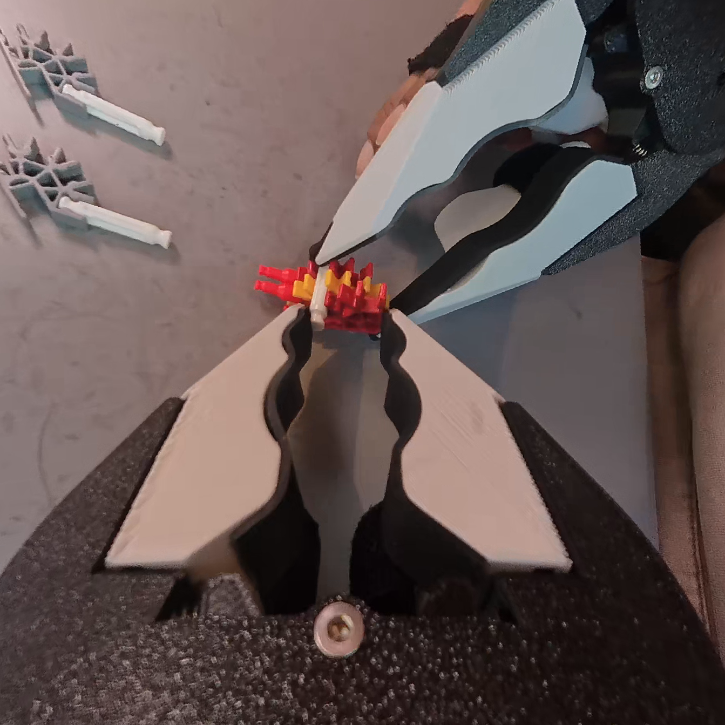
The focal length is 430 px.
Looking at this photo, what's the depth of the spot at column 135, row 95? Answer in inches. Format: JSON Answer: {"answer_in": 6.3}
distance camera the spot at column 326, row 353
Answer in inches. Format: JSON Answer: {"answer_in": 6.5}
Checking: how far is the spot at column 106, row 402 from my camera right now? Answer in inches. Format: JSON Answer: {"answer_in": 5.1}
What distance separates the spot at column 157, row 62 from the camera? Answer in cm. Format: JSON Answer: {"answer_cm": 16.8}
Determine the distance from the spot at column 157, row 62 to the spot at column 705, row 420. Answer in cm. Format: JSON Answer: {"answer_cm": 27.7}
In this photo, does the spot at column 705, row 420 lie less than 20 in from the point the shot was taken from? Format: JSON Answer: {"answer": true}
